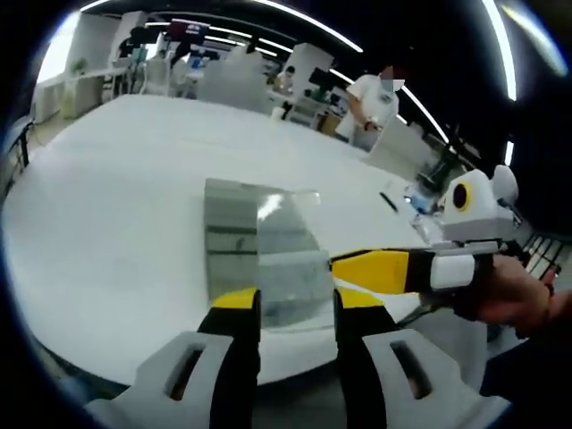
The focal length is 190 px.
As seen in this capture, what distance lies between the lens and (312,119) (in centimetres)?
297.7

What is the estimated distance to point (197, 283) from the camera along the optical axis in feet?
0.680

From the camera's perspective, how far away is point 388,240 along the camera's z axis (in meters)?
0.482

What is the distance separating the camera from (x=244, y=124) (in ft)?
2.532

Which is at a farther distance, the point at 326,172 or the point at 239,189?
the point at 326,172

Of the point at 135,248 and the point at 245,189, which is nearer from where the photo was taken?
the point at 135,248

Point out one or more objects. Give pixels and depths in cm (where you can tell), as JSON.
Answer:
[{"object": "person", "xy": [371, 103], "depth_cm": 133.2}, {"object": "white table", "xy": [116, 206]}, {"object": "thin dark stick", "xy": [387, 201], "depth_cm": 72.1}, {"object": "guide fixture", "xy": [264, 255]}]

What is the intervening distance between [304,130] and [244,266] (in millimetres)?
1058

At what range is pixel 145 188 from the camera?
10.92 inches

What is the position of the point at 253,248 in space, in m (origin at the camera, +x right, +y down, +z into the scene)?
(-0.062, 0.060, 0.280)

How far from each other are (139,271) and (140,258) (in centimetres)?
2.0

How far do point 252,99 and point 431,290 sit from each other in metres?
1.358

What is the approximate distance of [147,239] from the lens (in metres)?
0.212

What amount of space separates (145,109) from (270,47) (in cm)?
544.9

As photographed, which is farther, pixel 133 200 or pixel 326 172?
pixel 326 172

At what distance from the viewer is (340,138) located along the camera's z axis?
1.540 m

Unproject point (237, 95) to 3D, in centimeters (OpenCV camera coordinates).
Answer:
(-37.2, -74.0, 104.9)

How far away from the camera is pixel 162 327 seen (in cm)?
14.2
